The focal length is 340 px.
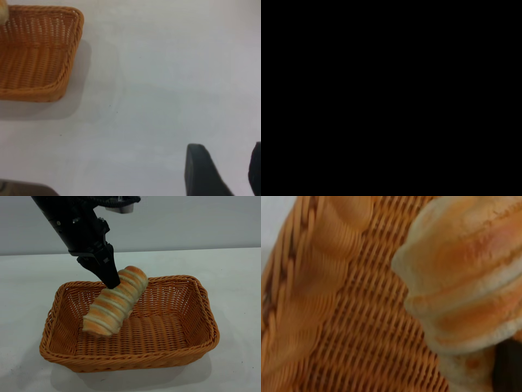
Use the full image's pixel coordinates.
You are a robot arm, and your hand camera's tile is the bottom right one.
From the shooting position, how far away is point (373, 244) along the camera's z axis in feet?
0.832

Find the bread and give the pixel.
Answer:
(482,278)

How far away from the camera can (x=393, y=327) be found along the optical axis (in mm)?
259

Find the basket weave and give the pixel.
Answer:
[366,334]

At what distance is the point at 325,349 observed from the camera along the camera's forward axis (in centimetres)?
24.9

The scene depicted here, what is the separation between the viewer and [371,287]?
254 millimetres

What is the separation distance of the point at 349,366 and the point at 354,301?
0.049 meters

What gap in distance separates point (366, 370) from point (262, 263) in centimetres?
11.1

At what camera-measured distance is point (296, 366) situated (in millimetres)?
236

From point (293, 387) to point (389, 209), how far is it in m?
0.148

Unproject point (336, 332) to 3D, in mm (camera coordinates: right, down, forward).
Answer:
(-41, 28, 250)

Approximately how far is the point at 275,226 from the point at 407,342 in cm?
13.4

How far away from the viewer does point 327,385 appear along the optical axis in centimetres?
25.0

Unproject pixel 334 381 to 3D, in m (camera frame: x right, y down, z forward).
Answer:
(-0.042, 0.065, 0.251)

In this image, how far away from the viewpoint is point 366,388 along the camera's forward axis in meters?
0.257

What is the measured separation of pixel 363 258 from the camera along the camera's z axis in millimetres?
252
